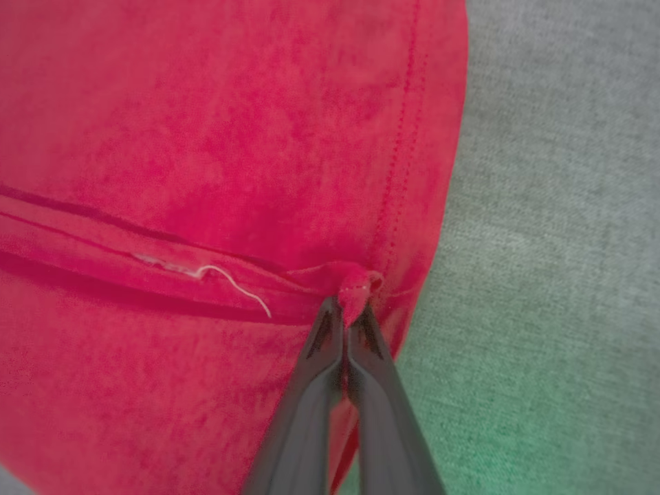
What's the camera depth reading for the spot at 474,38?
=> 107mm
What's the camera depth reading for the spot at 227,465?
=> 99mm
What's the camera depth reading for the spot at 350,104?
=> 101mm
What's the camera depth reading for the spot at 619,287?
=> 93mm
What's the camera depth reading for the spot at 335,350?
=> 77mm
